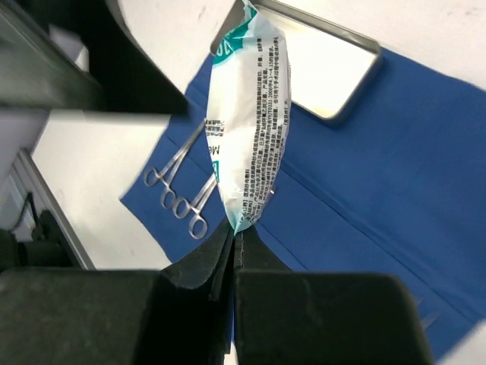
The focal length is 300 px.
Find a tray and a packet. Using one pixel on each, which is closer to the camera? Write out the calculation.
Tray: pixel (332, 58), depth ≈ 32.9 cm
Packet: pixel (248, 100), depth ≈ 11.4 cm
Depths: 11.4 < 32.9
Closer: packet
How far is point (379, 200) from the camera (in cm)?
29.0
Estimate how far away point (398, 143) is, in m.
0.287
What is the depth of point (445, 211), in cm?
26.2
